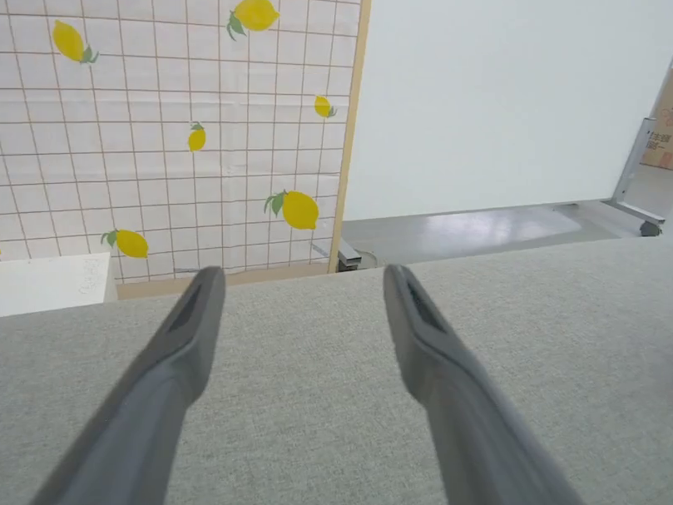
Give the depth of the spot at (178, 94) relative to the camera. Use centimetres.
63.5 centimetres.

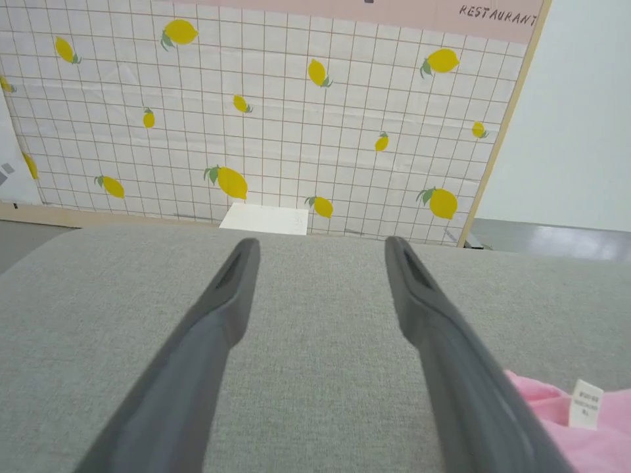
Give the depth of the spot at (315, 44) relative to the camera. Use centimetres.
69.1 centimetres.

